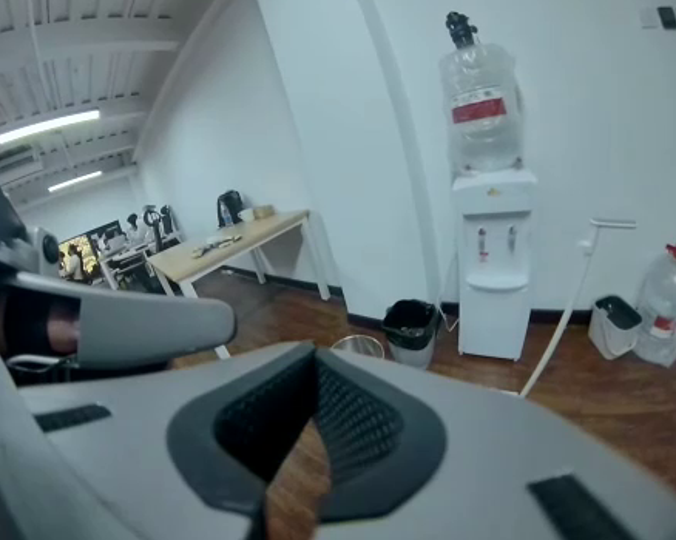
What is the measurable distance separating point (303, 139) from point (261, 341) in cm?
137.0

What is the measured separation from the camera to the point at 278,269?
2.242 meters

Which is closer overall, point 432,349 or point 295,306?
point 432,349

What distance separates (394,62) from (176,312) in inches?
48.08

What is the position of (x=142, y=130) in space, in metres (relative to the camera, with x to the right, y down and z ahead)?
(-3.401, -2.273, 2.722)

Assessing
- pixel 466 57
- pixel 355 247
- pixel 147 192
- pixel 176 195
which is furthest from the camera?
pixel 147 192

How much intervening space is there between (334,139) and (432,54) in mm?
603

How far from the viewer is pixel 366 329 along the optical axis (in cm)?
148.6

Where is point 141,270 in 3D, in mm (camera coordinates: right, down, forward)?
(-2320, 120, 2252)

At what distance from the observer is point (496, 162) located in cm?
70.0

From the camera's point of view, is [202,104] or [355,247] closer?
[355,247]

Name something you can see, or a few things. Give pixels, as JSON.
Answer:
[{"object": "handle", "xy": [551, 351]}]

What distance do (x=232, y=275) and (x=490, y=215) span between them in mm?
2886

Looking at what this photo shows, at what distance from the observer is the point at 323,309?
70.56 inches

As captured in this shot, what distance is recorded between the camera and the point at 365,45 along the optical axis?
0.647 meters

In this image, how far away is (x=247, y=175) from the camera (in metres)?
1.821

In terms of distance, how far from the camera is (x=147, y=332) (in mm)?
73

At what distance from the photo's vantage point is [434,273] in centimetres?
119.6
